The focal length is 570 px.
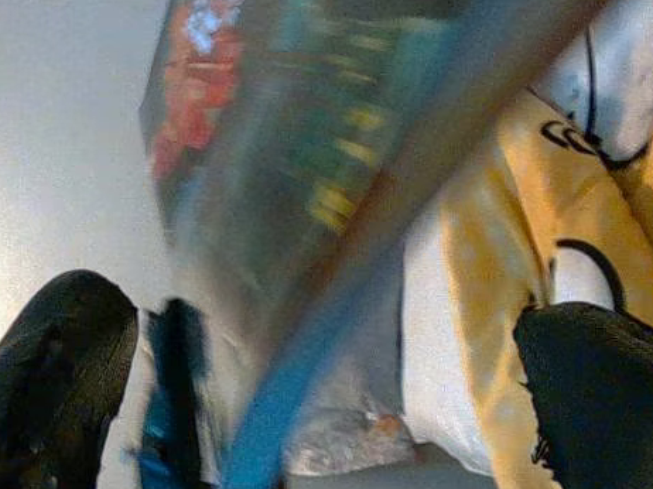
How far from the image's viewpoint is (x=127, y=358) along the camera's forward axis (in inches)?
3.88

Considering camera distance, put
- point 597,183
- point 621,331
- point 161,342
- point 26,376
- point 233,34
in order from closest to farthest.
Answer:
point 26,376
point 621,331
point 161,342
point 233,34
point 597,183

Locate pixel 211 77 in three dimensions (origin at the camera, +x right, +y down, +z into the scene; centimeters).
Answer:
(-3.8, -5.4, 18.5)

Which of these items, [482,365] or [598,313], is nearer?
[598,313]

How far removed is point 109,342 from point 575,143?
373 millimetres

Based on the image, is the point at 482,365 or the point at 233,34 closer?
the point at 233,34

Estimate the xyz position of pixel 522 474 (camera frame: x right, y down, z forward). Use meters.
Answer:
(0.116, 0.138, 0.352)

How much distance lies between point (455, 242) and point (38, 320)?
0.380 metres

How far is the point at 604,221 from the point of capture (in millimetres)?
344

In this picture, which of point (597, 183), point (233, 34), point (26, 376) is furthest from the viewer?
point (597, 183)

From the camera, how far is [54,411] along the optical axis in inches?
2.60

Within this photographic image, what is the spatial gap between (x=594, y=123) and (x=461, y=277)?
0.137m

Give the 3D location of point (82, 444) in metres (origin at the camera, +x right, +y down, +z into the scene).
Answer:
(-0.032, 0.026, 0.072)

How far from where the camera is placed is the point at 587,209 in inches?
13.96

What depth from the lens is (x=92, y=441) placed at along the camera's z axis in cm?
7.6

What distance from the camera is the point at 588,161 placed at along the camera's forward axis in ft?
1.247

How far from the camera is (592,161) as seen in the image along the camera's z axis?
1.246 ft

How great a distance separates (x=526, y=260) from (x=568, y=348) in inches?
12.83

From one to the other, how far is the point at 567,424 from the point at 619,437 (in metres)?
0.013

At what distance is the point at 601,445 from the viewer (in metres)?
0.082

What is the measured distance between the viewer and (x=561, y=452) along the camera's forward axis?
92mm

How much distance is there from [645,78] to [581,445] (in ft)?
1.065

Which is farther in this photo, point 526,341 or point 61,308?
point 526,341
